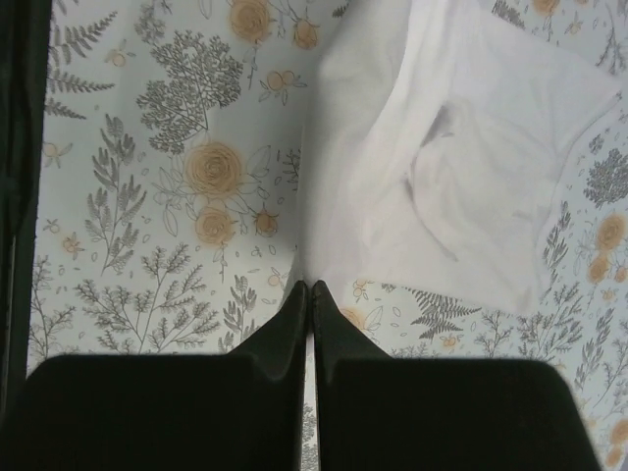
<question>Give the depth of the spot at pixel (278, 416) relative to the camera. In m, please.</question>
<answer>0.052 meters.</answer>
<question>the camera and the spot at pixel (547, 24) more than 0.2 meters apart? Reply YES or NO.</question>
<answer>YES.</answer>
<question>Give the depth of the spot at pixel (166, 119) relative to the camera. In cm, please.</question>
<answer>26.2 centimeters.</answer>
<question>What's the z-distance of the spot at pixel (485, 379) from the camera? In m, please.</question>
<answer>0.032 meters.</answer>
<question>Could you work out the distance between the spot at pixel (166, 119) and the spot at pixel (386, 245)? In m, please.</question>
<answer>0.195 meters.</answer>
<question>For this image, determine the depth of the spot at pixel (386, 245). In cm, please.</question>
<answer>32.7 centimeters.</answer>
